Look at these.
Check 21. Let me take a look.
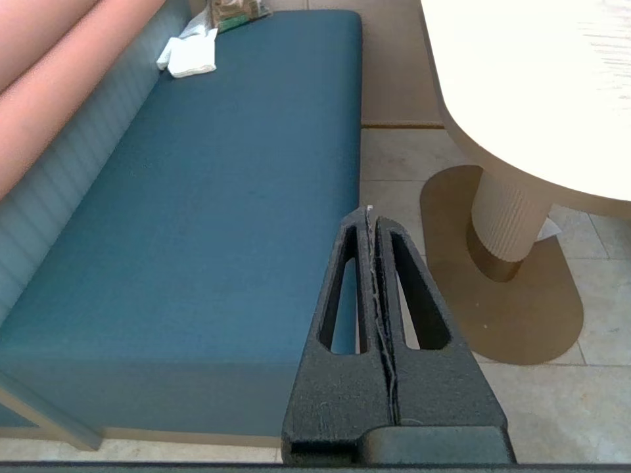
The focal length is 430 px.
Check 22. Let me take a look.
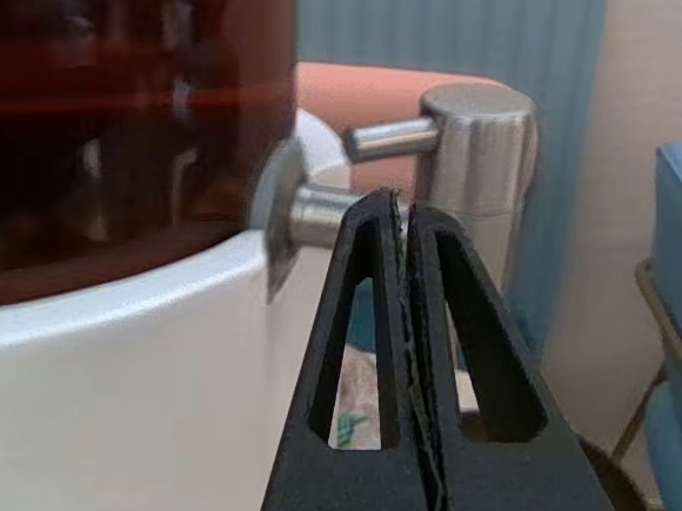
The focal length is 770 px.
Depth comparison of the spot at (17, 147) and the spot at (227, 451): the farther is the spot at (227, 451).
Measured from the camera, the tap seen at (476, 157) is 18.1cm away.
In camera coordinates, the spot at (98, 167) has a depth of 15.3cm.
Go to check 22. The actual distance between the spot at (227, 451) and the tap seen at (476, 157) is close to 9.7cm.
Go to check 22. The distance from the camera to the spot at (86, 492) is 17.0cm.
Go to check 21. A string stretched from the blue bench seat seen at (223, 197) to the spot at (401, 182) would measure 83.0cm.
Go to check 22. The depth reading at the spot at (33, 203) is 14.7cm.
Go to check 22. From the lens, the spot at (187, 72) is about 16.4cm away.
